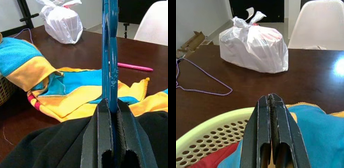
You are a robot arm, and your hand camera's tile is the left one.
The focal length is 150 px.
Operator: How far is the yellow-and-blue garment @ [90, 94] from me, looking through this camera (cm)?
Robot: The yellow-and-blue garment @ [90, 94] sits about 34.3 centimetres away.
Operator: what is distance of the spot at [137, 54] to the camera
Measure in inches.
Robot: Roughly 19.8 inches from the viewpoint.
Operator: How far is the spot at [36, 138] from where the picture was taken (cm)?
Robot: About 22.9 centimetres from the camera.
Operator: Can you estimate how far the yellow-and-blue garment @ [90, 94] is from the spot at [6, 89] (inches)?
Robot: Close to 7.3 inches.
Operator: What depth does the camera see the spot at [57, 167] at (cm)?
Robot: Estimated at 17.8 centimetres.
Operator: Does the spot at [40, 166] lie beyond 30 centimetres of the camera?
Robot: No.
